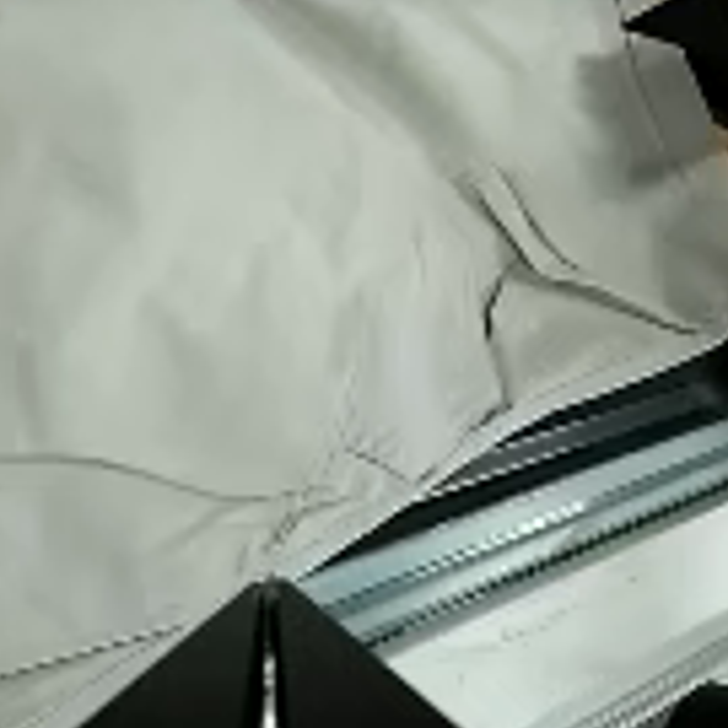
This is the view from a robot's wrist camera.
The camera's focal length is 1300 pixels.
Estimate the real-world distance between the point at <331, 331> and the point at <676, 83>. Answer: 9.9 inches
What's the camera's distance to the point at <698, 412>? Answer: 27.1 inches
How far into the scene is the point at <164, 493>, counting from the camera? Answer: 16.9 inches
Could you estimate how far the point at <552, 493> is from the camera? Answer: 23.6 inches
